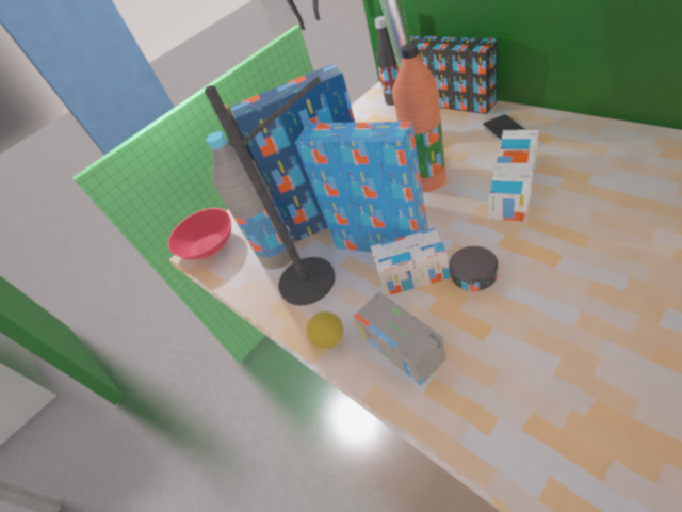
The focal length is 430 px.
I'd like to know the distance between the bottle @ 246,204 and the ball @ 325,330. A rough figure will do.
28 cm.
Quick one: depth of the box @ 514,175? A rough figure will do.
84 cm.
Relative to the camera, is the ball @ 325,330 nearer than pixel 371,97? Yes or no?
Yes.
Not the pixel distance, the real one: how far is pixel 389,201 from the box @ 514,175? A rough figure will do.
27 cm.
